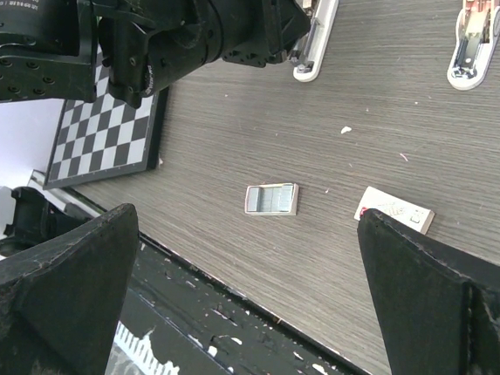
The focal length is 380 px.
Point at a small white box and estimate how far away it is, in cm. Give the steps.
Pixel: (409, 214)
Edges: (360, 202), (428, 228)
Size in the image = √((428 − 360)² + (228 − 202)²) = 73 px
True size ≈ 5.5 cm
Depth = focal length × true size ÷ size in the image = 380 × 5.5 ÷ 73 = 28.6 cm
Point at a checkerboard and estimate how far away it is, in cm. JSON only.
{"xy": [108, 134], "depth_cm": 60.3}
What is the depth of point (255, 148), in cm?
43.3
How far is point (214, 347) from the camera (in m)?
0.388
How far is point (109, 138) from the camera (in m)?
0.598
